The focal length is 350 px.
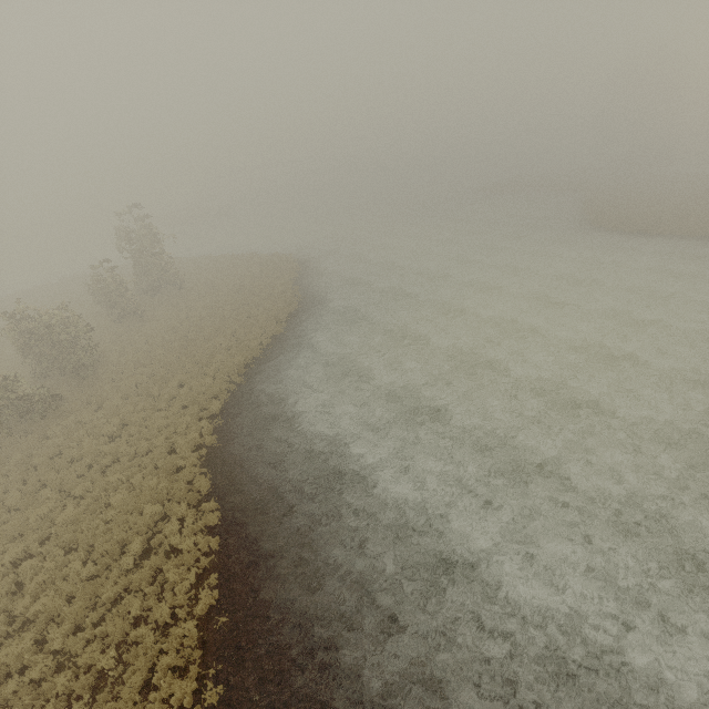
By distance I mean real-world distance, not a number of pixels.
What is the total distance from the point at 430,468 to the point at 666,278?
89.4 feet

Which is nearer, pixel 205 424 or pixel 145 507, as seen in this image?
pixel 145 507

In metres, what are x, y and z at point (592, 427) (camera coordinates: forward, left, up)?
(15.52, -10.40, -3.18)

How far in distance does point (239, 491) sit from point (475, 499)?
8988 millimetres

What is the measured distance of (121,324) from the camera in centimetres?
2859

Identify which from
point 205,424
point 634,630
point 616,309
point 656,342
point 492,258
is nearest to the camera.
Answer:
point 634,630

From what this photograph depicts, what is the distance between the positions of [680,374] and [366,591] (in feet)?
61.7

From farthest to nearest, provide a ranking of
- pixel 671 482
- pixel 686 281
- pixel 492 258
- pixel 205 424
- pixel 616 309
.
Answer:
pixel 492 258 > pixel 686 281 > pixel 616 309 > pixel 205 424 > pixel 671 482

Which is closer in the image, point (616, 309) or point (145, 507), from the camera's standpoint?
point (145, 507)

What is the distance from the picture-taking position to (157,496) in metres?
13.5

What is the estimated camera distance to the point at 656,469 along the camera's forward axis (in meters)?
13.4

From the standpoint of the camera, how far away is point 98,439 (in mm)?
17188

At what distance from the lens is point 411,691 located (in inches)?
337

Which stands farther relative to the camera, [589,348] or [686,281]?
[686,281]

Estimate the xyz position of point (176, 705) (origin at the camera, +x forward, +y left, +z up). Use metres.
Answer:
(8.61, 4.32, -8.52)

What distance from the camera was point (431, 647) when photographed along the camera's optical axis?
928 cm

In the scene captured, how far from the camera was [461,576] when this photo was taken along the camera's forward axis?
10.7 meters

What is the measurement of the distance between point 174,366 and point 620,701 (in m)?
23.8
